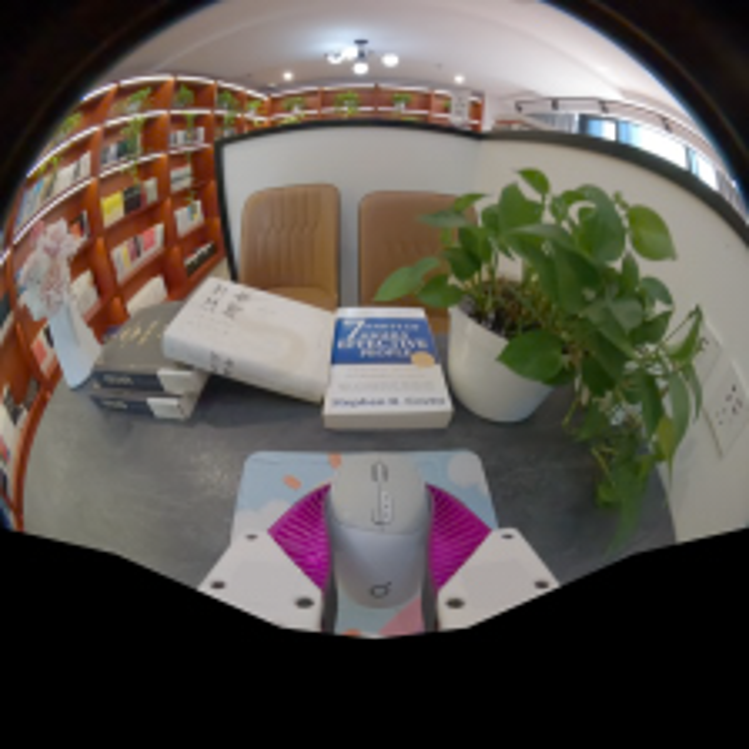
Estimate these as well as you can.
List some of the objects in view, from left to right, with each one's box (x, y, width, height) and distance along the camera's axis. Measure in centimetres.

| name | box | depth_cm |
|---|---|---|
| dark gray book | [90, 301, 117, 94] | 30.5 |
| white book | [164, 278, 170, 123] | 33.1 |
| light blue mouse pad | [231, 451, 267, 184] | 27.0 |
| brown leather chair | [237, 184, 104, 127] | 103.0 |
| white book | [324, 308, 131, 120] | 35.5 |
| brown leather chair | [358, 191, 100, 140] | 80.8 |
| white flower vase | [448, 308, 104, 113] | 29.3 |

